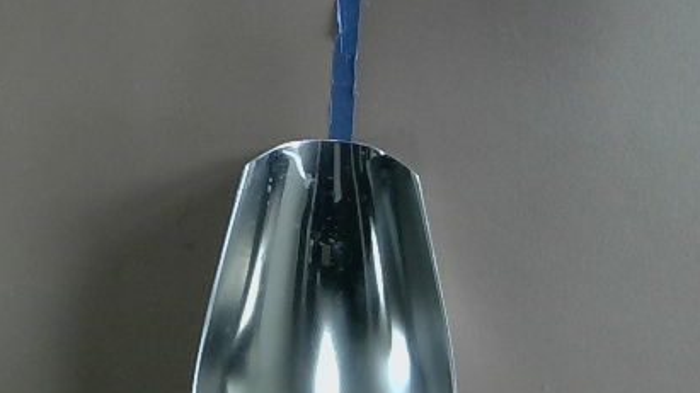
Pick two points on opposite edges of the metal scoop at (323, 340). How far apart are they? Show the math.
Real span ≈ 9.4 cm
Edge pixels: (201, 340), (448, 340)
Span in pixels = 448 - 201 = 247 px
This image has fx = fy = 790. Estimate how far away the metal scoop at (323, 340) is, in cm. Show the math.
Distance = focal length · real span / span in pixels = 790 · 9.4 / 247 = 30.1 cm
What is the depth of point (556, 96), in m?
0.326
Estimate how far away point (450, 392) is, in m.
0.293
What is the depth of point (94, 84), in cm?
34.6
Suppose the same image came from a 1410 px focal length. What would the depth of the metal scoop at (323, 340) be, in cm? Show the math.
Distance = focal length · real span / span in pixels = 1410 · 9.4 / 247 = 53.7 cm
